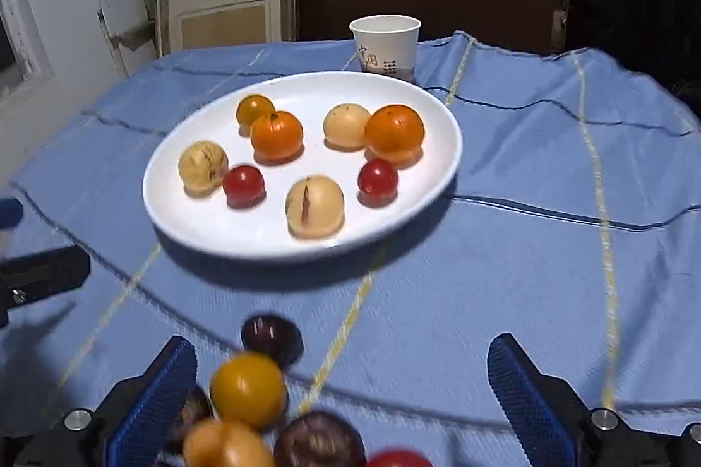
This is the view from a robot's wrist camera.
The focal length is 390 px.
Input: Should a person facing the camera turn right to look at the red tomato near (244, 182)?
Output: Yes.
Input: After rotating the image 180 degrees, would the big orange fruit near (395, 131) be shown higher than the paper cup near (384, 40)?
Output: Yes.
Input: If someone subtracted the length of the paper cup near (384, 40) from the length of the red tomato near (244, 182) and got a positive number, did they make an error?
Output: Yes.
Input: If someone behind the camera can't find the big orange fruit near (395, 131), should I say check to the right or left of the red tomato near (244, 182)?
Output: Right.
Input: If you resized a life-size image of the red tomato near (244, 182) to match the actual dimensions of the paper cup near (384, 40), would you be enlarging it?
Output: Yes.
